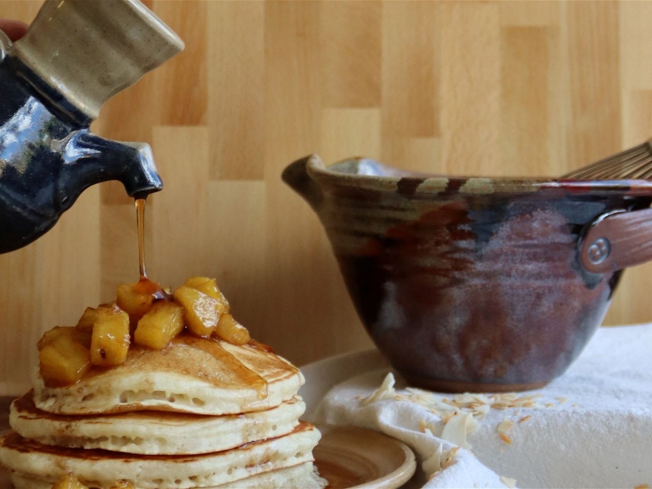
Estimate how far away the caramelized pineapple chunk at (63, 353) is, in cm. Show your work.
Edge pixels: (63, 326), (63, 387)
True size: about 2.5 cm
Size in the image = 387 - 326 = 61 px
Focal length: about 1850 px
Distance = focal length * true size / size in the image = 1850 * 2.5 / 61 = 75.8 cm
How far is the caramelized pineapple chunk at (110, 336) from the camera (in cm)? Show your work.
Edge pixels: (114, 306), (111, 366)
True size: about 2.4 cm
Size in the image = sqrt((114 - 111)^2 + (366 - 306)^2) = 60 px
Distance = focal length * true size / size in the image = 1850 * 2.4 / 60 = 74.0 cm
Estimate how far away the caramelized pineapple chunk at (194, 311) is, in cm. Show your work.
Edge pixels: (172, 295), (219, 319)
True size: about 2.2 cm
Size in the image = sqrt((219 - 172)^2 + (319 - 295)^2) = 53 px
Distance = focal length * true size / size in the image = 1850 * 2.2 / 53 = 76.8 cm
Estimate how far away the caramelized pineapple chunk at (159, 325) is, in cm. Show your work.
Edge pixels: (177, 303), (139, 346)
True size: about 2.3 cm
Size in the image = sqrt((177 - 139)^2 + (346 - 303)^2) = 57 px
Distance = focal length * true size / size in the image = 1850 * 2.3 / 57 = 74.6 cm
